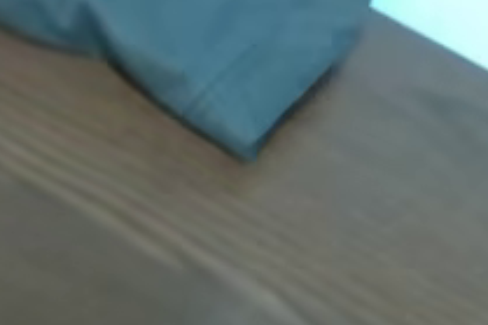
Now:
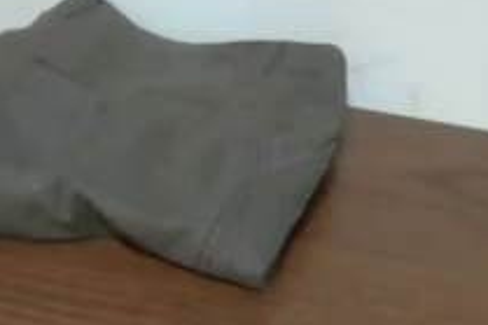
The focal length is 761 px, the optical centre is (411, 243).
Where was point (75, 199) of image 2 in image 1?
[80, 9]
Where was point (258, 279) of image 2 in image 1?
[246, 148]
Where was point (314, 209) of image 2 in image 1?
[312, 96]
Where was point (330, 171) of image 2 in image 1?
[338, 64]
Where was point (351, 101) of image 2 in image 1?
[373, 1]
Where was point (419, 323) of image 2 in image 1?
[389, 239]
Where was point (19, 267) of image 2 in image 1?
[2, 60]
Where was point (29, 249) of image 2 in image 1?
[15, 44]
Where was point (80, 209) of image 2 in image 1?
[82, 20]
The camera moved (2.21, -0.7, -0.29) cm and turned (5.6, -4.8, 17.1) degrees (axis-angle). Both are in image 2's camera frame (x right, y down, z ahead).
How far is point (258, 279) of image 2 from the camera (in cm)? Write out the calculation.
Match in image 1: (246, 148)
Lens distortion: small
With the camera's turn undone = (246, 148) rotated by (-5.6, 4.8, -17.1) degrees = (302, 265)
Parallax in x = 302 - 258 = 44 px
Pixels from centre = 302 - 411 = -109 px
Depth = (focal length × move right - pixels from centre × move ahead) / parallax = (761 × 2.21 - (-109) × (-0.29)) / 44 = (1681.81 - 31.61) / 44 = 1650.2 / 44 = 37.5 cm
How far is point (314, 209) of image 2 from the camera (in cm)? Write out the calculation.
Match in image 1: (312, 96)
Lens distortion: small
With the camera's turn undone = (312, 96) rotated by (-5.6, 4.8, -17.1) degrees = (349, 197)
Parallax in x = 349 - 314 = 35 px
Pixels from centre = 349 - 411 = -62 px
Depth = (focal length × move right - pixels from centre × move ahead) / parallax = (761 × 2.21 - (-62) × (-0.29)) / 35 = (1681.81 - 17.98) / 35 = 1663.83 / 35 = 47.5 cm
